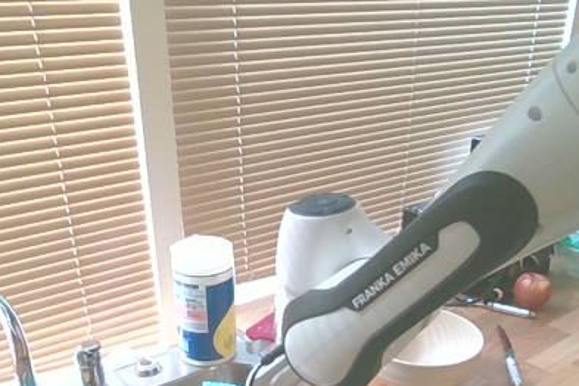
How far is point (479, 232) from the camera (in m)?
0.407
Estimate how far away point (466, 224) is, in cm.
41.2
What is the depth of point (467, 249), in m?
0.418
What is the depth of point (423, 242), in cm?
43.4
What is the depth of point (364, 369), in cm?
50.1
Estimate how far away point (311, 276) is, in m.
0.604
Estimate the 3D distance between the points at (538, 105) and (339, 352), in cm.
23.8
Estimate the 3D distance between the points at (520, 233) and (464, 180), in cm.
5.4
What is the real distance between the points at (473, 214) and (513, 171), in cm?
3.8
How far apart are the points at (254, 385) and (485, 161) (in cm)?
34.2
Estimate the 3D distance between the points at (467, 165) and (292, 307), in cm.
26.0
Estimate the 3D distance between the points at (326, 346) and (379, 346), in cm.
4.6
